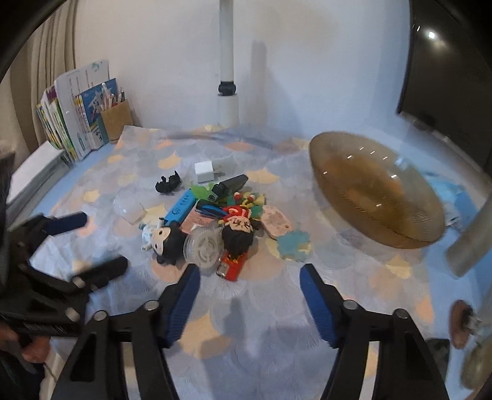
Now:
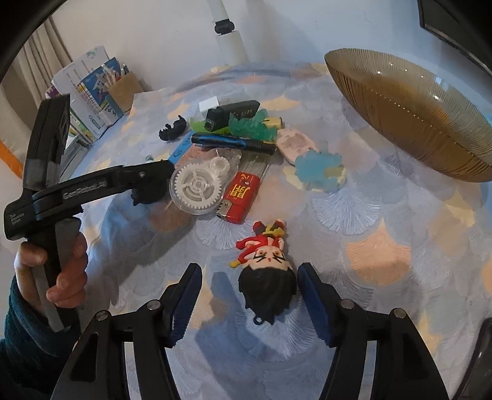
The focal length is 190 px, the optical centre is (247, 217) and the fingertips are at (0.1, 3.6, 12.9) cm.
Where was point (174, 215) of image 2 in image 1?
[177, 268]
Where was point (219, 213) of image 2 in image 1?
[219, 273]
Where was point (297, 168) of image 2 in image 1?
[278, 244]
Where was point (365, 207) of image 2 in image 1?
[322, 272]
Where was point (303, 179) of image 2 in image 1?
[281, 252]
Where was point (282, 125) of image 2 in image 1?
[265, 201]
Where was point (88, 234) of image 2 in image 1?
[79, 267]
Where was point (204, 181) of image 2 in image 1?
[212, 247]
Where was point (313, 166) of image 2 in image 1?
[289, 242]
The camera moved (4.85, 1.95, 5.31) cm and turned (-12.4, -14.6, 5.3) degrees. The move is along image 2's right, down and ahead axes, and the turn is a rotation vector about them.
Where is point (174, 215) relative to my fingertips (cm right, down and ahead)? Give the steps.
Match in image 1: (177, 268)
Lens distortion: small
Without the rotation = (177, 268) rotated by (12.4, 14.6, -5.3) degrees = (232, 228)
Parallax in x = 232 - 174 = 58 px
Pixels from centre = 232 - 247 = -15 px
Depth = (focal length * move right - pixels from centre * move ahead) / parallax = (190 * 4.85 - (-15) * 5.31) / 58 = (921.5 - (-79.65)) / 58 = 1001.15 / 58 = 17.3 cm
Right of the camera ≈ -7.0 cm
Down from the camera ≈ -0.2 cm
Offset = (right, down, depth) - fingertips = (-7.0, -0.2, 17.3) - (0.1, 3.6, 12.9) = (-7.1, -3.8, 4.4) cm
Between the fingers? no
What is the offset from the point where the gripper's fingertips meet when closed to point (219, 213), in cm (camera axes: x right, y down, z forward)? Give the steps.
Match in image 1: (219, 273)
Lens distortion: small
Without the rotation = (219, 273) rotated by (12.4, 14.6, -5.3) degrees = (271, 230)
Parallax in x = 271 - 219 = 52 px
Pixels from centre = 271 - 247 = 24 px
Depth = (focal length * move right - pixels from centre * move ahead) / parallax = (190 * 4.85 - 24 * 5.31) / 52 = (921.5 - 127.44) / 52 = 794.06 / 52 = 15.3 cm
Right of the camera = (x - centre x) * depth / focal length = (219 - 247) * 15.3 / 190 = -2.3 cm
Down from the camera = (y - centre y) * depth / focal length = (213 - 217) * 15.3 / 190 = -0.3 cm
Offset = (right, down, depth) - fingertips = (-2.3, -0.3, 15.3) - (0.1, 3.6, 12.9) = (-2.4, -3.9, 2.4) cm
Between the fingers? no
